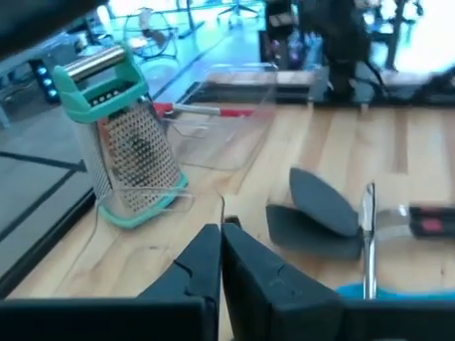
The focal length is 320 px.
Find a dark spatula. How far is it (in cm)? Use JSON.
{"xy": [319, 200], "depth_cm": 43.1}
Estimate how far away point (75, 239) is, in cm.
52.5
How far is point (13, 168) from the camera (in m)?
2.482
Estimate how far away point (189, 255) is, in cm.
7.9
